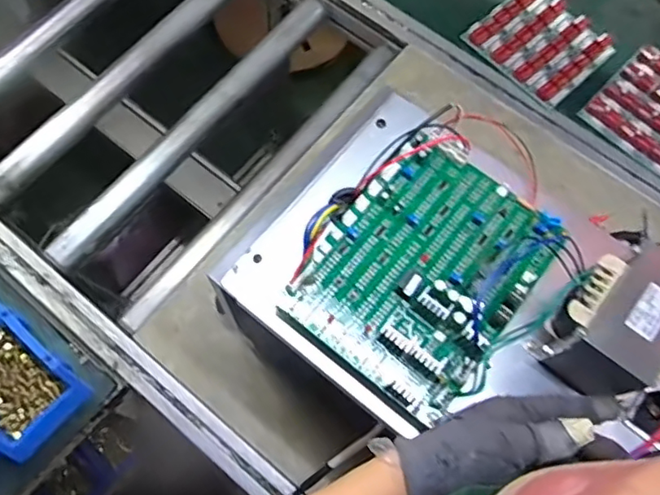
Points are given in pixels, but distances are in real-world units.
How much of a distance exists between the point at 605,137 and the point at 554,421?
585 mm

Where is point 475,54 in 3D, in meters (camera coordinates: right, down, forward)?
(0.223, -0.297, 0.888)

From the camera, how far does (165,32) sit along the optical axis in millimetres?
916

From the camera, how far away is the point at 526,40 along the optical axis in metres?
0.90

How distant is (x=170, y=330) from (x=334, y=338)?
332mm

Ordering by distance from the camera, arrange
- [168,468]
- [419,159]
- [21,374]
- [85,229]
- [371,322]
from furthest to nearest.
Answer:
[168,468] → [85,229] → [21,374] → [419,159] → [371,322]

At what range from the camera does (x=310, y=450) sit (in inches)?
27.06

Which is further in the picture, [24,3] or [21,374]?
[24,3]

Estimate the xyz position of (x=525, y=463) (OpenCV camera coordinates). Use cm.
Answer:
(13.0, 14.4, 38.7)

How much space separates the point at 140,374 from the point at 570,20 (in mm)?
823

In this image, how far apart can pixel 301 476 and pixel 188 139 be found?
1.669 ft

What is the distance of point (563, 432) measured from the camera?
1.298 feet

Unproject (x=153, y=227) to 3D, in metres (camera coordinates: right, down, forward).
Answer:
(-0.397, -0.045, 1.268)

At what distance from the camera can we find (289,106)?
4.633 ft

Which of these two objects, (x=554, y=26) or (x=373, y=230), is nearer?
(x=373, y=230)

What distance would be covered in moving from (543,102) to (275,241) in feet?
1.80

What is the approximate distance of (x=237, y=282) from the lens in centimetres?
49.1

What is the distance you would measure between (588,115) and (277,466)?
65.8 centimetres

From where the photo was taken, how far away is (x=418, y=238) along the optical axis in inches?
19.52

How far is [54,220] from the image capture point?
4.605 feet

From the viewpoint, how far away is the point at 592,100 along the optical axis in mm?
855

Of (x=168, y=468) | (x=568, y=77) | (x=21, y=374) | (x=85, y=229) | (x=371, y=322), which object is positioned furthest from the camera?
(x=168, y=468)

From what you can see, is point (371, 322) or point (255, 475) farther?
point (255, 475)
